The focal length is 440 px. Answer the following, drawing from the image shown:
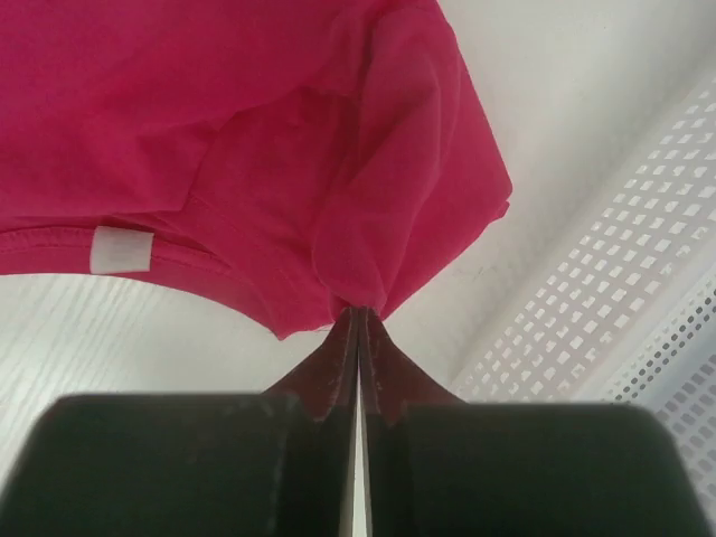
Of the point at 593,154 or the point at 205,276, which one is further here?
the point at 593,154

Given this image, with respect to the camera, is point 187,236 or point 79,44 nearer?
point 79,44

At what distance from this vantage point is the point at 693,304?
1.146 ft

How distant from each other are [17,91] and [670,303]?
292 mm

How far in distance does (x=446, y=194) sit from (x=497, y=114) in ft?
0.217

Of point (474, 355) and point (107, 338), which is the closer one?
point (107, 338)

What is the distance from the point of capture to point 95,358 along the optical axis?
24.1 cm

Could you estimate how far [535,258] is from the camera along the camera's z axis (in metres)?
0.293

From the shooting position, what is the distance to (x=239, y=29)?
0.610 feet

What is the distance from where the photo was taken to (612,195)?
274 millimetres

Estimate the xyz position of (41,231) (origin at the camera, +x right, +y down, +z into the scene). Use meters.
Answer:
(-0.151, -0.021, 0.206)

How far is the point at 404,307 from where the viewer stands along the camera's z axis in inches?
11.12

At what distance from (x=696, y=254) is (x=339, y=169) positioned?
0.544 ft

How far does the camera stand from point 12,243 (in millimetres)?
205

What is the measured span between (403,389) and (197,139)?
17.7 centimetres

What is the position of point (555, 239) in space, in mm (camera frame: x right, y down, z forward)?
(131, -23, 291)

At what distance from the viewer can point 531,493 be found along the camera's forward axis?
0.030 m
